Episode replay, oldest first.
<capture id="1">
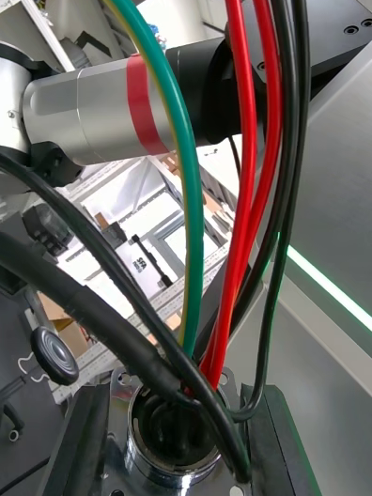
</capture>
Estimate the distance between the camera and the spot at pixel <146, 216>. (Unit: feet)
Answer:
12.7
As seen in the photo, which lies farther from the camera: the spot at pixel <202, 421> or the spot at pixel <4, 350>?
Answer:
spot at pixel <4, 350>
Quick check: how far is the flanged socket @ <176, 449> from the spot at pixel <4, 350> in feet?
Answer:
8.7
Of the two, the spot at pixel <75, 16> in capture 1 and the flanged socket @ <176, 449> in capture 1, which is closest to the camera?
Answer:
flanged socket @ <176, 449> in capture 1
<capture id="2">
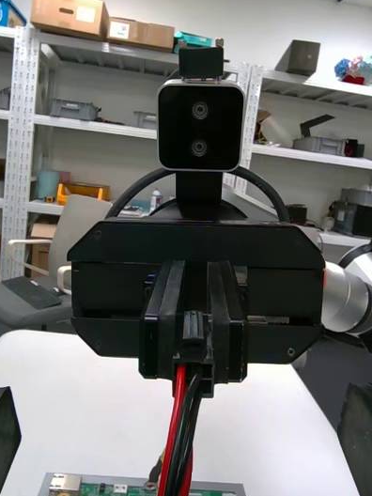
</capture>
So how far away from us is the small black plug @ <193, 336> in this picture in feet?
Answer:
0.4
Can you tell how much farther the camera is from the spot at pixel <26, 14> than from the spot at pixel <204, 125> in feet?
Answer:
8.4
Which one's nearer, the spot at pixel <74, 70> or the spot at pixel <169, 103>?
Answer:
spot at pixel <169, 103>
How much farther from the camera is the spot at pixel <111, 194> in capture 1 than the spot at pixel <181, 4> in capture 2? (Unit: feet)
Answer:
2.6
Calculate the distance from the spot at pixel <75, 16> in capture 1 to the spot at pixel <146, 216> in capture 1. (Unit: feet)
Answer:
6.3
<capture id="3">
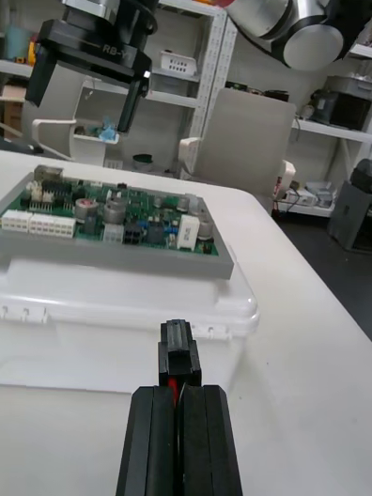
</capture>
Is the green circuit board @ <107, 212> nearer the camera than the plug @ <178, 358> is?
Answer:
no
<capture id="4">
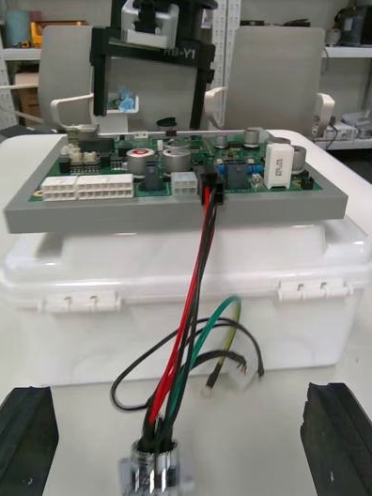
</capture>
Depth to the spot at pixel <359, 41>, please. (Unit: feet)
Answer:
8.3
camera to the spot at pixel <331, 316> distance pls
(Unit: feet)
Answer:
0.9
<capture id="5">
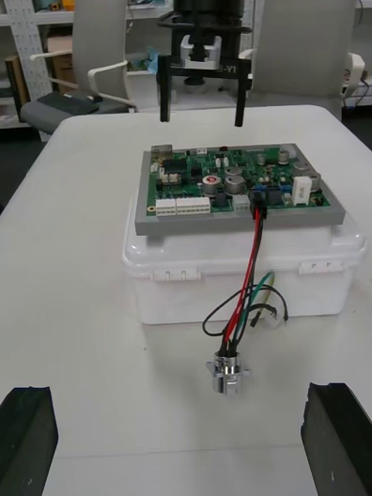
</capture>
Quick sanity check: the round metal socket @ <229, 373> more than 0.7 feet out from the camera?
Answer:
yes
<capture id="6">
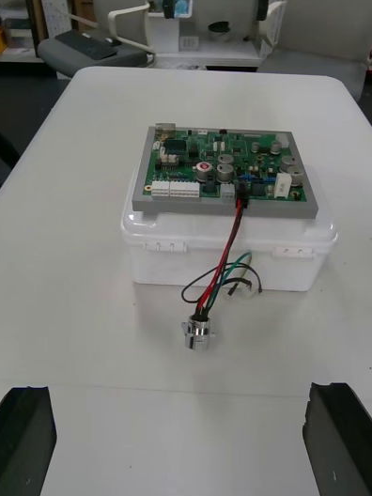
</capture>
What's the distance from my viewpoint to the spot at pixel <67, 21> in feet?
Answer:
7.3
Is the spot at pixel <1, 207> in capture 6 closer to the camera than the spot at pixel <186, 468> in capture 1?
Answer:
no
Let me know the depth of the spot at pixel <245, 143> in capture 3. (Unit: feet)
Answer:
6.4
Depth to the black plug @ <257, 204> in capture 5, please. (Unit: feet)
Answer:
1.1
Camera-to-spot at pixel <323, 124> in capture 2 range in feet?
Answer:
10.1
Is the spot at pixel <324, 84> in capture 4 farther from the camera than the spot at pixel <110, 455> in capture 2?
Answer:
yes
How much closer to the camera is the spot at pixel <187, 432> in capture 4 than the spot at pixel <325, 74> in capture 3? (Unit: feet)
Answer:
9.2
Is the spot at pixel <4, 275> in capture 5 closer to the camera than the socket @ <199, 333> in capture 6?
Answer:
no
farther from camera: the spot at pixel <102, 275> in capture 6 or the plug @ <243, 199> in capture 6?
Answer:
spot at pixel <102, 275> in capture 6
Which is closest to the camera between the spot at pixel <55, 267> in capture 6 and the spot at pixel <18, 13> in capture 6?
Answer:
spot at pixel <55, 267> in capture 6
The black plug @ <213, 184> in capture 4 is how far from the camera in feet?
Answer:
0.7
